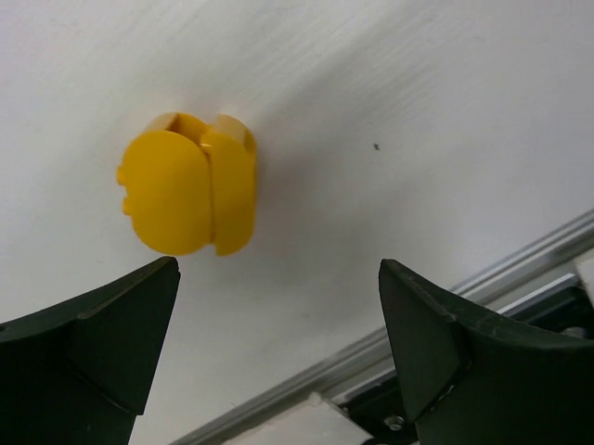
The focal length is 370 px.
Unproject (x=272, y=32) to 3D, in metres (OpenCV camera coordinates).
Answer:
(-0.008, -0.086, 0.161)

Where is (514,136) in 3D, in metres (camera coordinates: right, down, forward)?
(0.120, -0.048, 0.193)

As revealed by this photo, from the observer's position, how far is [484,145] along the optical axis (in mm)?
195

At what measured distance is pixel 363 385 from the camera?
29.2 cm

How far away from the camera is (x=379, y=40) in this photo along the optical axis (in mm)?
166

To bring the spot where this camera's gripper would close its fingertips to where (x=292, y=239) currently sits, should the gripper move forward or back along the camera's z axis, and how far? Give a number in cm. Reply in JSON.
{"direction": "forward", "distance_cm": 6.9}

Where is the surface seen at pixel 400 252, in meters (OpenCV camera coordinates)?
(0.069, 0.017, 0.228)

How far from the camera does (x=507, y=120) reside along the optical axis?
0.618 ft

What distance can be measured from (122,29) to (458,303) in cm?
17.0

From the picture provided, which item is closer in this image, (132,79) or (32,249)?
(132,79)

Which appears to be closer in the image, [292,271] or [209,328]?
[292,271]

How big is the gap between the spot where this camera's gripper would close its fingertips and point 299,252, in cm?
7.5

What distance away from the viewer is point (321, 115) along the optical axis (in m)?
0.181

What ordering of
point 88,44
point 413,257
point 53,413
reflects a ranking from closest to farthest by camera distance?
point 53,413
point 88,44
point 413,257

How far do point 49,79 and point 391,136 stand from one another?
166 millimetres

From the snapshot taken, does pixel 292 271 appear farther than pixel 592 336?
No

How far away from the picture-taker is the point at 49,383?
0.239 feet

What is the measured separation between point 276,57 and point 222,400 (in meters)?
0.259

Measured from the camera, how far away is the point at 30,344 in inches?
2.66

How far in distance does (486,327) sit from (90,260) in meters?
0.215

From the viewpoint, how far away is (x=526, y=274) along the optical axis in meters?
0.244

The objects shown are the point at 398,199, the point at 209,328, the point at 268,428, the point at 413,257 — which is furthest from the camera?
the point at 268,428

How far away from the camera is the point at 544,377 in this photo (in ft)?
0.171

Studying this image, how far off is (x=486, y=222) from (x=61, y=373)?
0.224m

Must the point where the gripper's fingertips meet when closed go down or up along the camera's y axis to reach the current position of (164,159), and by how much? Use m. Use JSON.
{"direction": "up", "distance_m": 0.045}

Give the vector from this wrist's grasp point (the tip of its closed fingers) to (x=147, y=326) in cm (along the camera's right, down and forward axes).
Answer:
(-4.2, 1.7, -2.9)
